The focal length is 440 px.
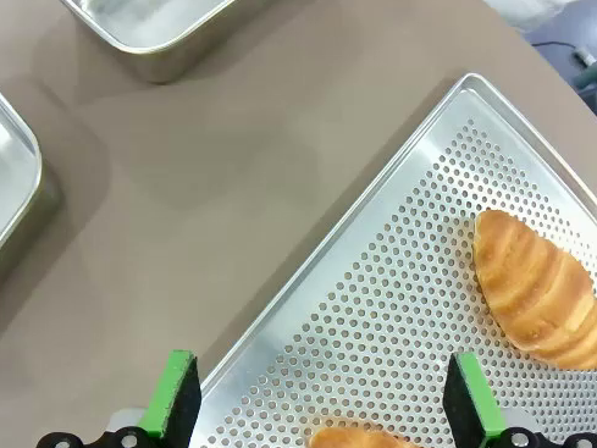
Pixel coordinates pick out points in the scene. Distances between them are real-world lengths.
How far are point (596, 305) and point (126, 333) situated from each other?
302 mm

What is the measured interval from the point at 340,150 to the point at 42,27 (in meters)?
0.239

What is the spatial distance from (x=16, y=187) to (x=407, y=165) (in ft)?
0.843

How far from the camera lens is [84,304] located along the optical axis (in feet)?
0.795

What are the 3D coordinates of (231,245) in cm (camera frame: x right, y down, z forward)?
(-4.0, 1.3, 26.2)

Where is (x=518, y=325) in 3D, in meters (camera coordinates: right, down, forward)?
(0.138, 0.064, 0.250)

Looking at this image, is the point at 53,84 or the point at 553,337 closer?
the point at 553,337

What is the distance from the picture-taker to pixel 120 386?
23.8cm

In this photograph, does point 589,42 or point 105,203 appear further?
point 589,42

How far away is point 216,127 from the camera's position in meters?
0.272

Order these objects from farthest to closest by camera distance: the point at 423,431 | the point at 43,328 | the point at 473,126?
the point at 473,126 > the point at 423,431 > the point at 43,328

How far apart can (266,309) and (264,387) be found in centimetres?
4.8

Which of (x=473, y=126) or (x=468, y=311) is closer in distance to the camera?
(x=468, y=311)

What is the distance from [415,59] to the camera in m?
0.303

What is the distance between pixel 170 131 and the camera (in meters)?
0.267

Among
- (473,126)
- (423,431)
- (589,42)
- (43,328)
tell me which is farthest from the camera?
(589,42)

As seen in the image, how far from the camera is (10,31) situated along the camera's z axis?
0.856 ft

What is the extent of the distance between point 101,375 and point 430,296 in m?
0.212

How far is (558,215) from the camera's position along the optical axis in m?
0.300

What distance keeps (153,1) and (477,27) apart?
25.5 cm

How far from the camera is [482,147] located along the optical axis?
29.8cm

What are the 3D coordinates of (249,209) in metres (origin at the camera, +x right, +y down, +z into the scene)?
(-0.030, -0.009, 0.267)

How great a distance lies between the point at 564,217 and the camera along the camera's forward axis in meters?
0.300
